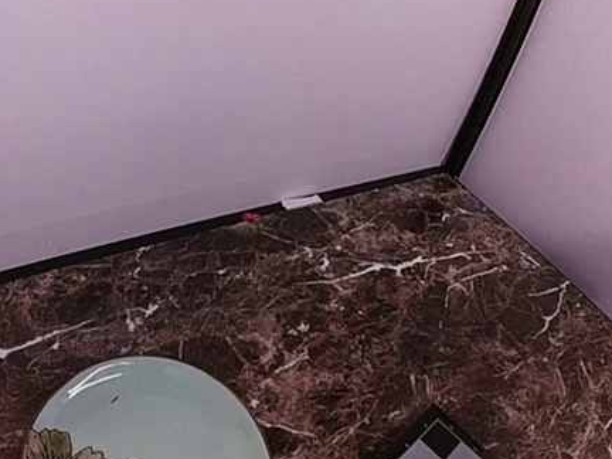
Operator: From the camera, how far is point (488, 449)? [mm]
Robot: 434 millimetres, roughly.
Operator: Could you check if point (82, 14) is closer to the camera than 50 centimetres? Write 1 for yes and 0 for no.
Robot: 1
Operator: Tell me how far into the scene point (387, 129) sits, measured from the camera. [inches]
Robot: The camera is 29.1 inches from point (387, 129).
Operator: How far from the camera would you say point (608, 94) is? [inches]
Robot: I'd estimate 25.6 inches.
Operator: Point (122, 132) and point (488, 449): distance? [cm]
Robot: 49.2 centimetres or so.
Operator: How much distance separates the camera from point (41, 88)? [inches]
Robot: That's 15.0 inches.
